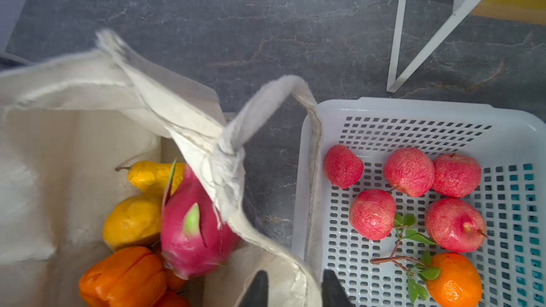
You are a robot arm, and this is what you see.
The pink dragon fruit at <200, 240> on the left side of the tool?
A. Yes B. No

A. Yes

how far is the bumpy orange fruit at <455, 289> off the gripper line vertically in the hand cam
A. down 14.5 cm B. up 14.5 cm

A. down 14.5 cm

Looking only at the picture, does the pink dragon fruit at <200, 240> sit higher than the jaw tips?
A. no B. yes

B. yes

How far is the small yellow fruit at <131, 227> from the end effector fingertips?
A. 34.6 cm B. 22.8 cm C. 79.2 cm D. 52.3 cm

B. 22.8 cm

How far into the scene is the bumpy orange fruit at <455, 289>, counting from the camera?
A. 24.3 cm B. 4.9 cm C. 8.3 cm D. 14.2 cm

A. 24.3 cm

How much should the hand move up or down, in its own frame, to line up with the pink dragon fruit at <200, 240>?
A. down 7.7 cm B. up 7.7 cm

A. down 7.7 cm

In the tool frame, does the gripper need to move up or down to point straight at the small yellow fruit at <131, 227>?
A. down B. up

A. down

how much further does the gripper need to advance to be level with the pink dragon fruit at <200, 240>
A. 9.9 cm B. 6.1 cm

A. 9.9 cm

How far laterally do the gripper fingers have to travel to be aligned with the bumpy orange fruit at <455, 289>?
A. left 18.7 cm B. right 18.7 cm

B. right 18.7 cm

